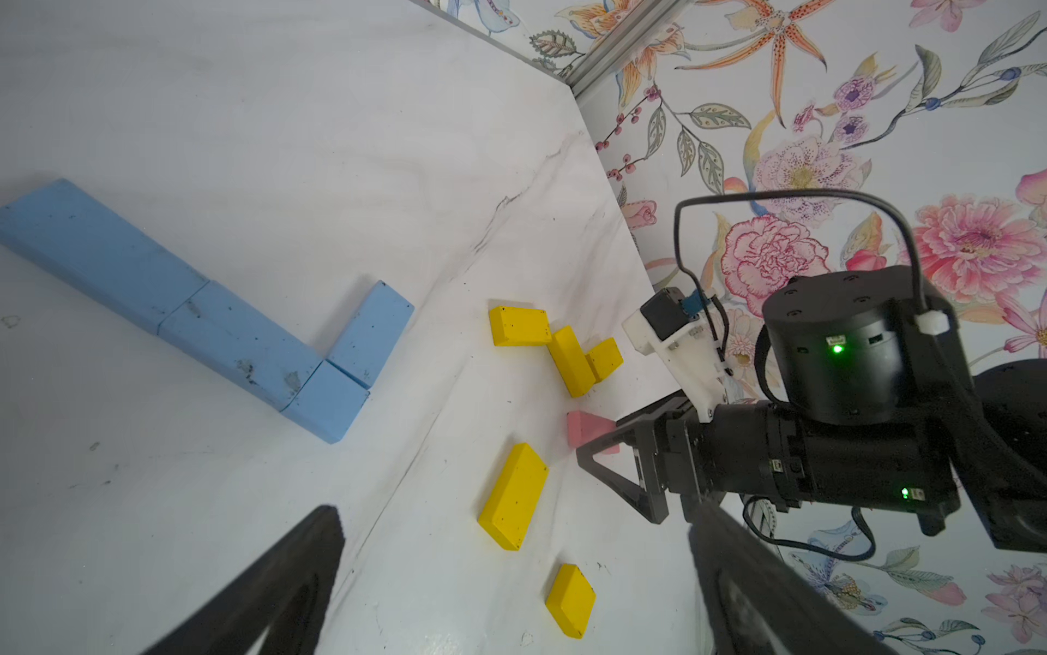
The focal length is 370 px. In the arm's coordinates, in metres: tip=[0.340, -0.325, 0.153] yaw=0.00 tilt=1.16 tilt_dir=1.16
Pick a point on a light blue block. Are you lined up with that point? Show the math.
Light blue block: at (220, 331)
Spot straight below the gripper: (327, 537)
Error right in the picture ≈ -0.073 m
Error up in the picture ≈ 0.076 m
Picture right, in the arm's axes = (cos(yaw), sin(yaw)) = (cos(0.00), sin(0.00)) = (1.000, 0.000)
Picture up, in the arm's axes = (-sin(yaw), cos(yaw)) = (0.000, 1.000)
Move = error right × picture right + error up × picture up = -0.073 × (1.000, 0.000) + 0.076 × (0.000, 1.000) = (-0.073, 0.076) m
Target = tip + move = (0.340, -0.325) + (-0.073, 0.076) = (0.267, -0.249) m
Length of the move = √((-0.073)² + 0.076²) = 0.105 m
Lined up (within 0.02 m)? 0.105 ≥ 0.02, so no
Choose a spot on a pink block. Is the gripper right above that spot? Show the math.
Pink block: at (587, 426)
Spot straight below the gripper: (327, 537)
Error right in the picture ≈ 0.205 m
Error up in the picture ≈ 0.088 m
Picture right, in the arm's axes = (cos(yaw), sin(yaw)) = (cos(0.00), sin(0.00)) = (1.000, 0.000)
Picture up, in the arm's axes = (-sin(yaw), cos(yaw)) = (0.000, 1.000)
Move = error right × picture right + error up × picture up = 0.205 × (1.000, 0.000) + 0.088 × (0.000, 1.000) = (0.205, 0.088) m
Target = tip + move = (0.340, -0.325) + (0.205, 0.088) = (0.545, -0.237) m
Length of the move = √(0.205² + 0.088²) = 0.223 m
Lined up (within 0.02 m)? 0.223 ≥ 0.02, so no
